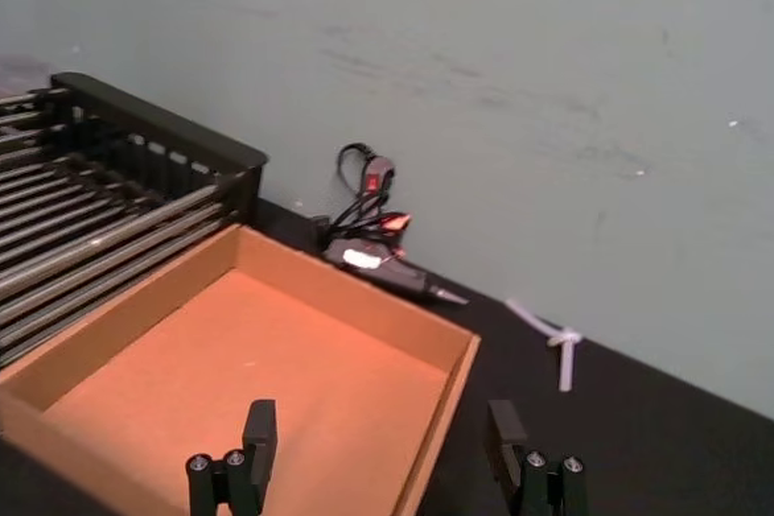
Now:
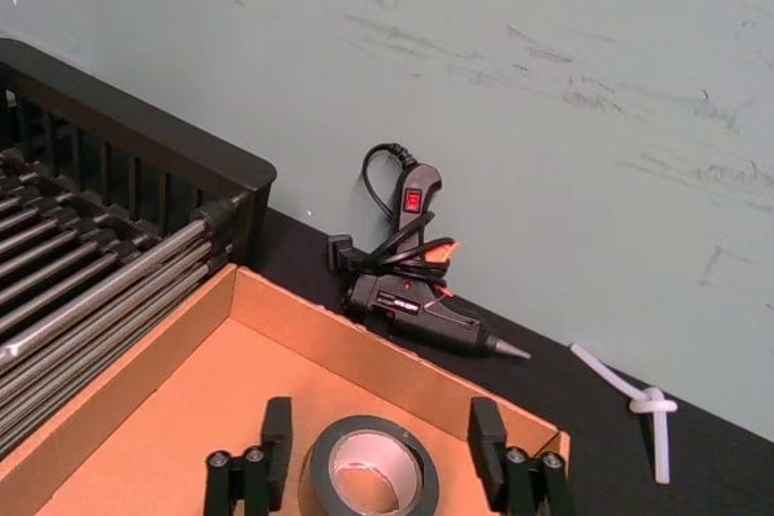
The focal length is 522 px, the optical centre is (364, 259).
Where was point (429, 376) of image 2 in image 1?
[379, 301]
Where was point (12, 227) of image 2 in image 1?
[74, 203]
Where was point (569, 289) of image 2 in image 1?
[499, 253]
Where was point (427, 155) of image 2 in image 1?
[385, 151]
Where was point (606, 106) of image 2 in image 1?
[508, 106]
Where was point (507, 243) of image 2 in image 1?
[450, 218]
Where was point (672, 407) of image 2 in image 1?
[578, 338]
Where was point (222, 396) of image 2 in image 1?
[227, 315]
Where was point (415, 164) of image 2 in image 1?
[375, 156]
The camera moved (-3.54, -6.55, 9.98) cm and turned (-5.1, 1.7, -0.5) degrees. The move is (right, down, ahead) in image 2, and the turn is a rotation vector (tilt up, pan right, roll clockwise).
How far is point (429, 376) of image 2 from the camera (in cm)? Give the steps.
In image 1: (379, 301)
Lens distortion: small
Without the rotation = (379, 301) rotated by (5.1, -1.7, 0.5) degrees = (363, 254)
Shift in y = 254 - 376 = -122 px
Pixels from centre = 254 - 259 = -5 px
Depth = (focal length * move down - pixels from centre * move ahead) / shift = (522 * (-6.55) - (-5) * 9.98) / (-122) = (-3419.1 - (-49.9)) / (-122) = -3369.2 / (-122) = 27.6 cm
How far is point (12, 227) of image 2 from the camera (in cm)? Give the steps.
In image 1: (74, 203)
Lens distortion: small
Without the rotation = (74, 203) rotated by (5.1, -1.7, 0.5) degrees = (50, 151)
Shift in y = 151 - 227 = -76 px
Pixels from centre = 151 - 259 = -108 px
Depth = (focal length * move down - pixels from centre * move ahead) / shift = (522 * (-6.55) - (-108) * 9.98) / (-76) = (-3419.1 - (-1077.84)) / (-76) = -2341.26 / (-76) = 30.8 cm
